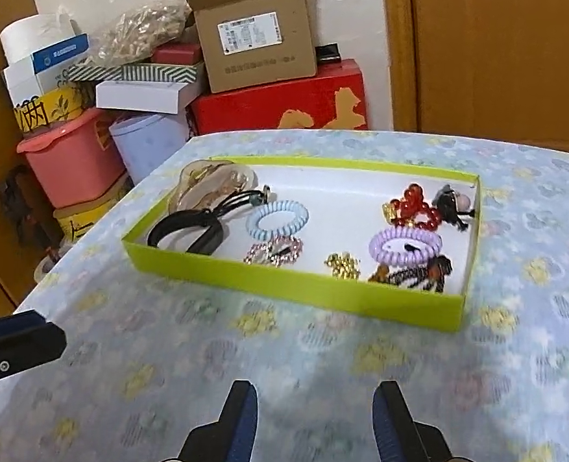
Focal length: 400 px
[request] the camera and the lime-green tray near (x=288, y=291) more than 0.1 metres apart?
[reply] Yes.
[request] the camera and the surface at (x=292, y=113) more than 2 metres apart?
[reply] No.
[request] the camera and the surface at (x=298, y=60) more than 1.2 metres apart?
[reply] No.
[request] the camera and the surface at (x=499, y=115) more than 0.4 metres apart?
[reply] Yes.
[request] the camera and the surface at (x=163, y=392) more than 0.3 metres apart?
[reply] No.
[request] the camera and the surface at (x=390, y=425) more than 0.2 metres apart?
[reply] No.
